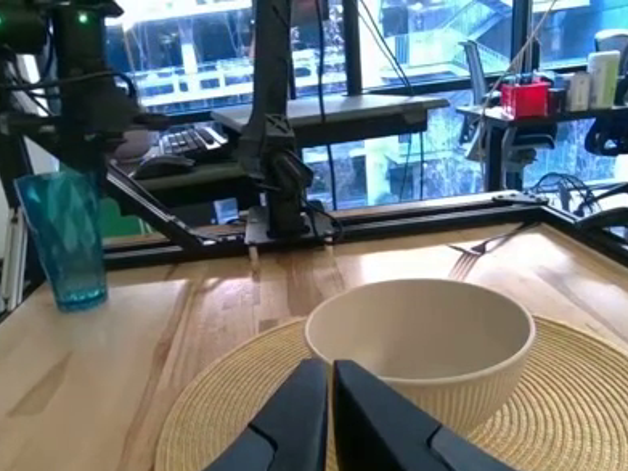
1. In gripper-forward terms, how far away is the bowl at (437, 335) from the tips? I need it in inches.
10.2 in or so.
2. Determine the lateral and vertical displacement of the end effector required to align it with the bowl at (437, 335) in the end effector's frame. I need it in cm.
It's 10.3 cm to the right and 11.5 cm down.
